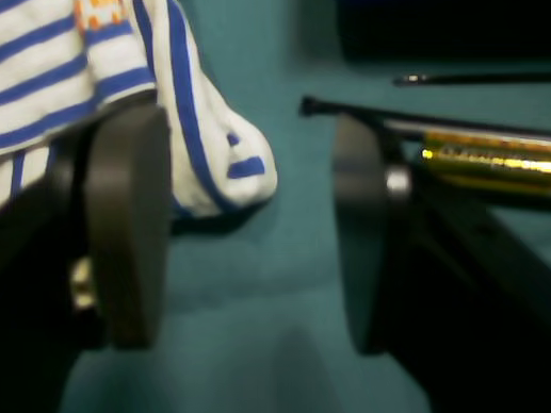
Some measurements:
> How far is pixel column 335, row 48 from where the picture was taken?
The range from the camera to pixel column 335, row 48 is 194 millimetres.
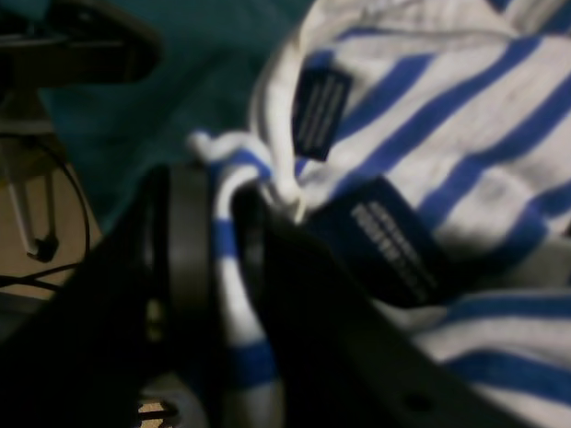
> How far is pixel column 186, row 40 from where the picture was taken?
The range from the camera to pixel column 186, row 40 is 301 millimetres.
